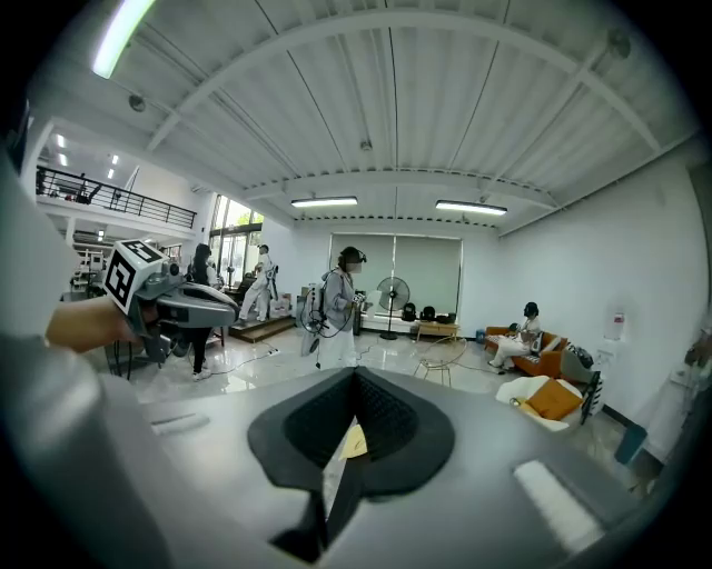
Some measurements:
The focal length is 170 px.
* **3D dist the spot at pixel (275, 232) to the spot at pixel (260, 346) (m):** 3.7
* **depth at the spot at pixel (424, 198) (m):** 2.9
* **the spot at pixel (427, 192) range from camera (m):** 2.7
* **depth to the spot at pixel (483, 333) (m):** 3.7
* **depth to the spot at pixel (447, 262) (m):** 4.2
